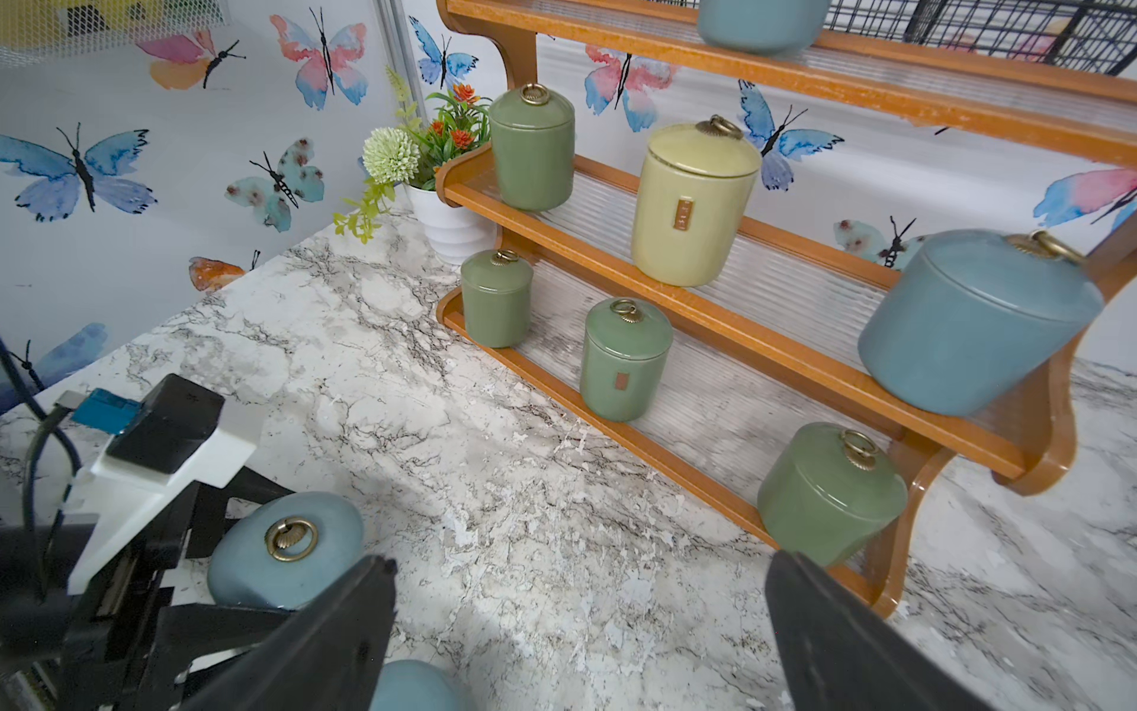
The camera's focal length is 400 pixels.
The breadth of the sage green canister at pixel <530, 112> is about 71 mm.
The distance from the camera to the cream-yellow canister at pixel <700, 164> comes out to 254 mm.
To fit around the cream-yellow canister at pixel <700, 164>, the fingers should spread 74 mm.
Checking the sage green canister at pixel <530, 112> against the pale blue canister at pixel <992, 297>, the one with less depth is the pale blue canister.
